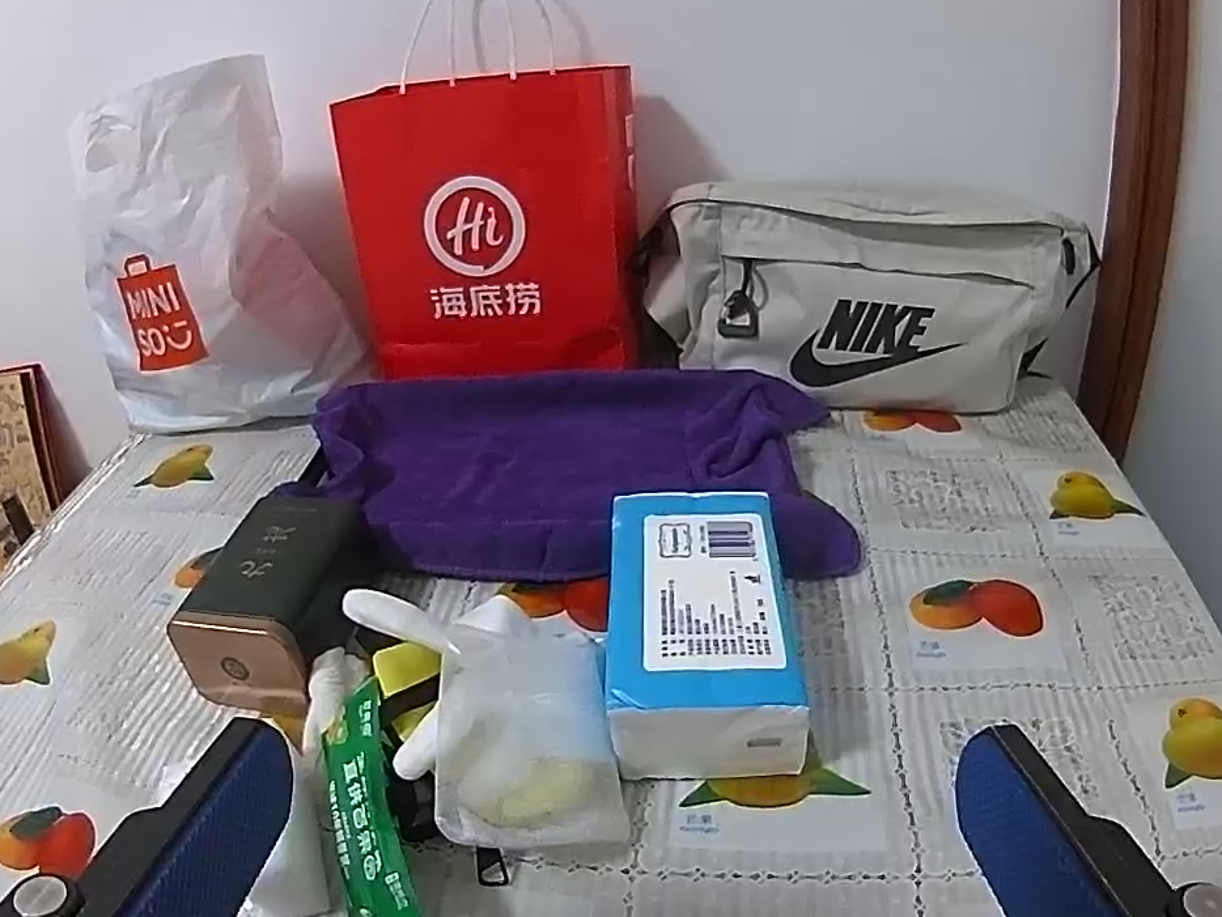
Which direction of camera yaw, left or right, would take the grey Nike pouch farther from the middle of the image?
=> left
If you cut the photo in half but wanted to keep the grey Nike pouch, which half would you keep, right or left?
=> right
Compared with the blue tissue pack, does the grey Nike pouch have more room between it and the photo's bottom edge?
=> yes
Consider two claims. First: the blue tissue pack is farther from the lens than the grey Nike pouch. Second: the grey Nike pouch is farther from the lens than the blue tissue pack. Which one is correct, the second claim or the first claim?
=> the second claim
